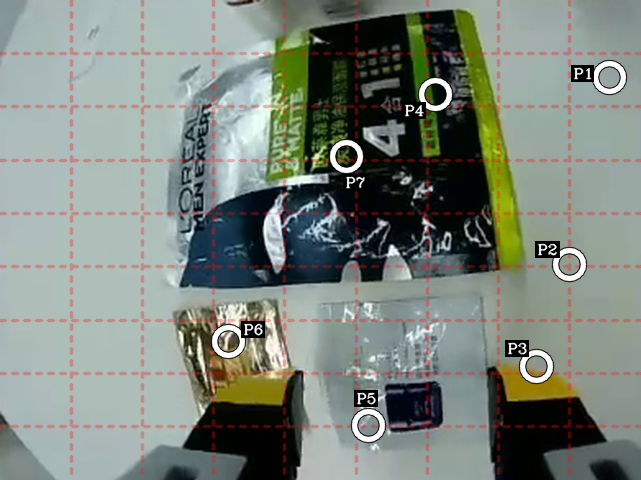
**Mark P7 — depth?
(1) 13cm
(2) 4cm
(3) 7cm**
1

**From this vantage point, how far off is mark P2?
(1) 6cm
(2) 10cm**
2

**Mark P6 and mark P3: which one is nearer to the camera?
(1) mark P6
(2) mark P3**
2

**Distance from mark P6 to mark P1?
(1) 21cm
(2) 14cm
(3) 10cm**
1

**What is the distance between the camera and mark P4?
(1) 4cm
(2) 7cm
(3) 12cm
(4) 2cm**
3

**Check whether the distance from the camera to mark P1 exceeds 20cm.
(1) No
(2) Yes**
1

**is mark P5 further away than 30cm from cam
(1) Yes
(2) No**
2

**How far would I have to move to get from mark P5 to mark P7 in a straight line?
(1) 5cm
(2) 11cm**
2

